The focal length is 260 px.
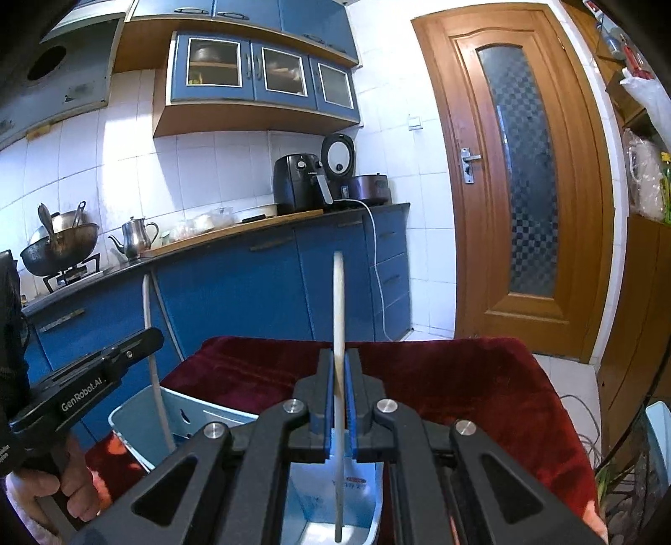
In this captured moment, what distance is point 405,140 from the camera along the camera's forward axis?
118.5cm

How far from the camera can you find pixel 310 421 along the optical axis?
74 millimetres

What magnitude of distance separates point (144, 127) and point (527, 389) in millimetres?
1450

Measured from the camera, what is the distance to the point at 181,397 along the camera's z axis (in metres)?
0.158

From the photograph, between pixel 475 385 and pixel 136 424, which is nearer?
pixel 136 424

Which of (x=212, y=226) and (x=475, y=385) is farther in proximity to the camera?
(x=212, y=226)

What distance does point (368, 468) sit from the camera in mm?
118

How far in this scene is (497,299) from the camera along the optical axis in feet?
3.718

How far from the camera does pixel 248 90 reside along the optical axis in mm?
766

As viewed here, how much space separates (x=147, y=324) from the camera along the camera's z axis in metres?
0.171

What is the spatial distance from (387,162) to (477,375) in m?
1.329

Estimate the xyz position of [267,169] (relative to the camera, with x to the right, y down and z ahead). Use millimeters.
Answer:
(-369, -654, 1235)

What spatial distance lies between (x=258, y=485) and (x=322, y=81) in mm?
1522

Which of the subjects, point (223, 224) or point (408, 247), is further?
point (408, 247)

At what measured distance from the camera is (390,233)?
1257mm

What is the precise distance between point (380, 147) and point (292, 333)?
113.5 cm

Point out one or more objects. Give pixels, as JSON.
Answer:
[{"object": "bin", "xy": [369, 507]}, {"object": "upright stick", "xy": [339, 302]}]

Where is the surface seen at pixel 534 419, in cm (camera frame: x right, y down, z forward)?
(20.4, 13.2, 18.1)
